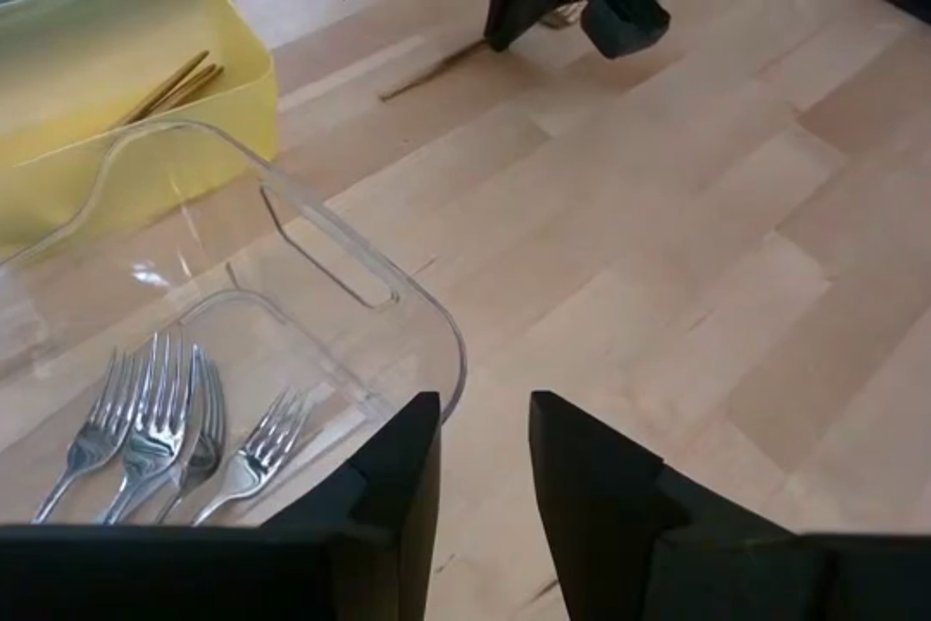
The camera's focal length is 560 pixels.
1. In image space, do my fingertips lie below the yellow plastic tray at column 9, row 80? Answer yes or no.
Yes.
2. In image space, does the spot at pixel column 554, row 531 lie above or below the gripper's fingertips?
Below.
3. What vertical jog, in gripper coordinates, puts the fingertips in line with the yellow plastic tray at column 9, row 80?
7.6 cm up.
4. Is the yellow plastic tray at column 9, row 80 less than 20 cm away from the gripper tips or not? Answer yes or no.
No.
